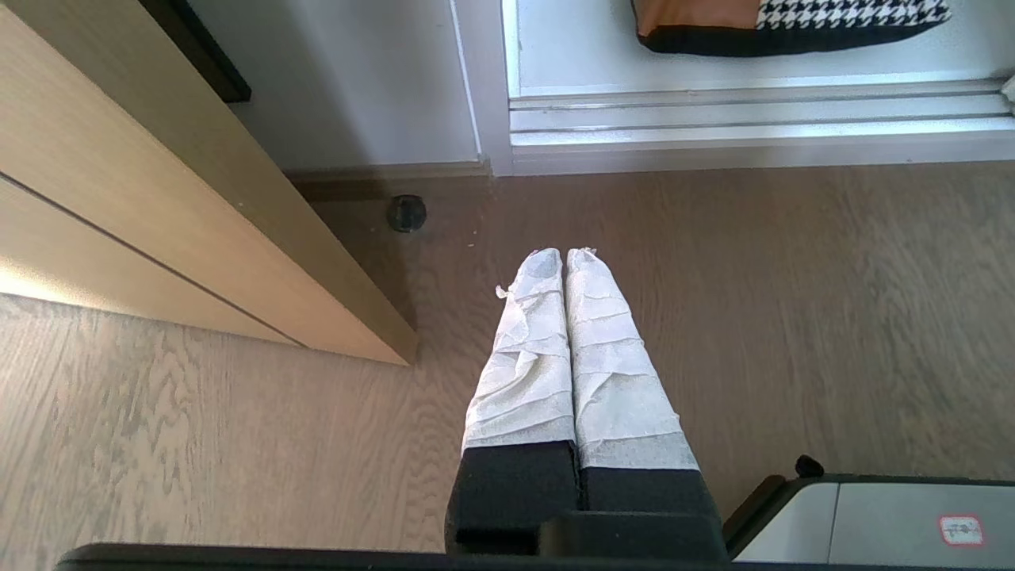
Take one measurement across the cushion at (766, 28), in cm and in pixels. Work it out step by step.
True size: about 39.7 cm
Endpoints: (637, 28), (930, 28)
Size in pixels = 930 - 637 = 293 px
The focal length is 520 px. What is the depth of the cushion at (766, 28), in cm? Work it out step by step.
Distance = focal length * true size / size in pixels = 520 * 39.7 / 293 = 70.5 cm
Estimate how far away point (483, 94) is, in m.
0.657
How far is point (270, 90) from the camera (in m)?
0.618
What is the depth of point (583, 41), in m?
0.839
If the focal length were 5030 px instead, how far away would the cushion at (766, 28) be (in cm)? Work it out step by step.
Distance = focal length * true size / size in pixels = 5030 * 39.7 / 293 = 681.5 cm
